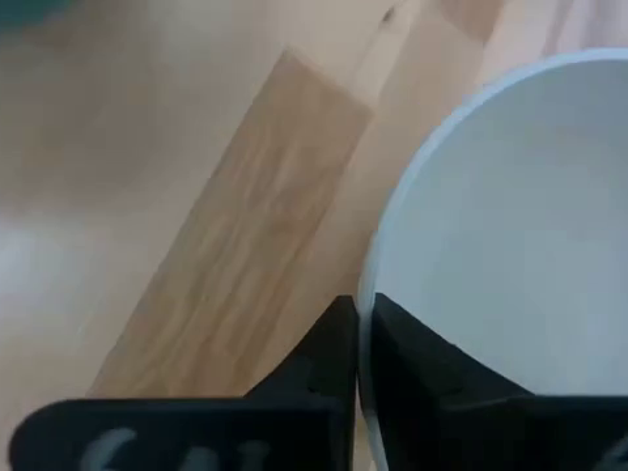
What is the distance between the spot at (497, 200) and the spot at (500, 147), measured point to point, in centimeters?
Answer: 1.7
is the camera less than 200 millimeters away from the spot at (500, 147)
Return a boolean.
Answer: true
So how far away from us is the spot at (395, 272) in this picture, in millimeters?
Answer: 121
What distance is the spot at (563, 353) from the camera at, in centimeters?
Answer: 14.4
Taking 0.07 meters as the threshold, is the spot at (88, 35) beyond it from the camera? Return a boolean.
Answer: true
